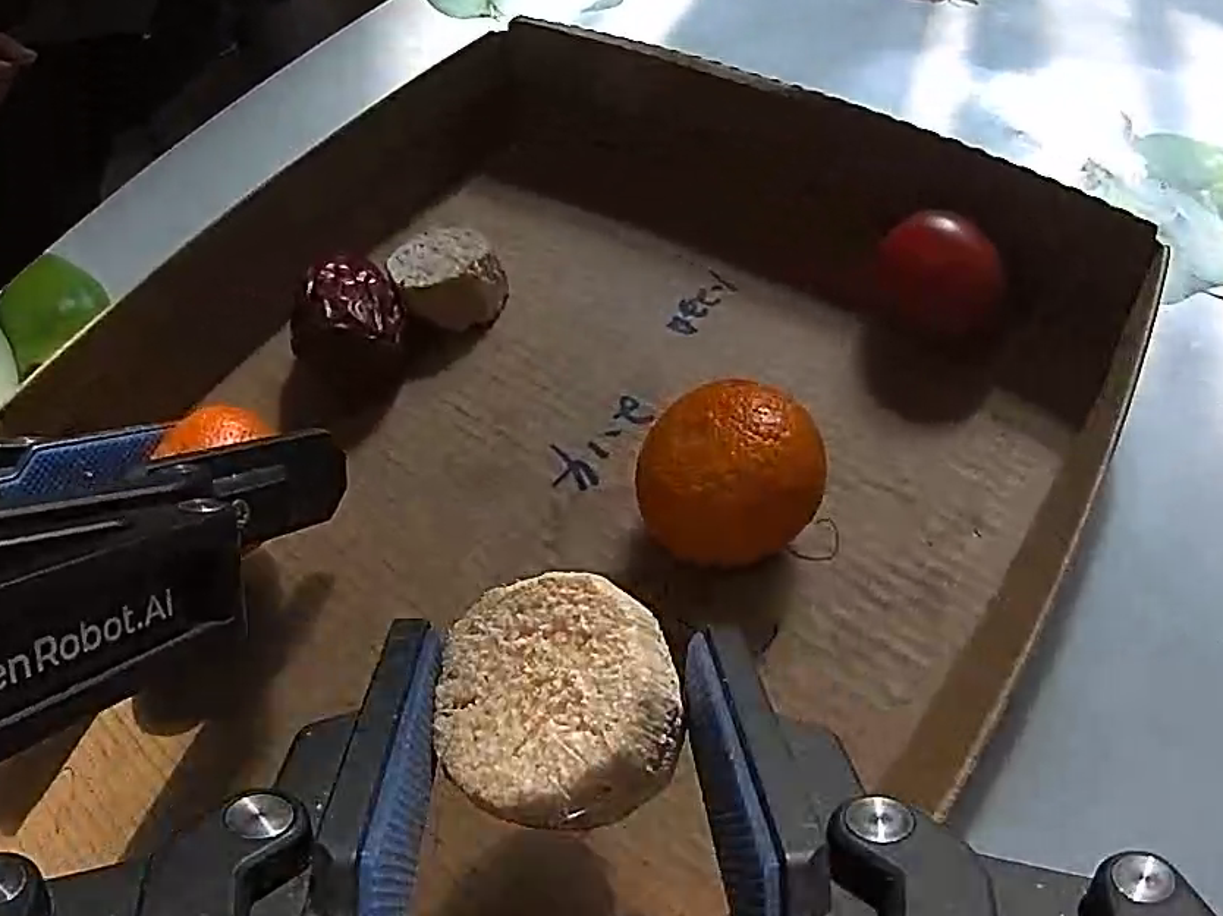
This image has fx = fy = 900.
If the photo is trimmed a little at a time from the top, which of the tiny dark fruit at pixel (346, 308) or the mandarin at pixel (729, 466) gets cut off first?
the tiny dark fruit
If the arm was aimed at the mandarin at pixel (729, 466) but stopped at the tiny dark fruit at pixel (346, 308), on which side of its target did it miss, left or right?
left
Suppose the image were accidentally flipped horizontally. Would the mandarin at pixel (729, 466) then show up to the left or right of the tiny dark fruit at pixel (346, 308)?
left
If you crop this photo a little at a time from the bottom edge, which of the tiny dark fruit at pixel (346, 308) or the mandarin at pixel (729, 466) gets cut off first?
the mandarin
